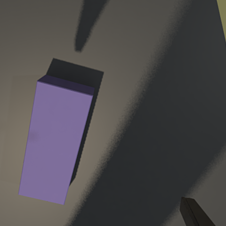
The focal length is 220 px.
Distance from the claw tips to the block @ [54, 137] is estimated at 3 inches.
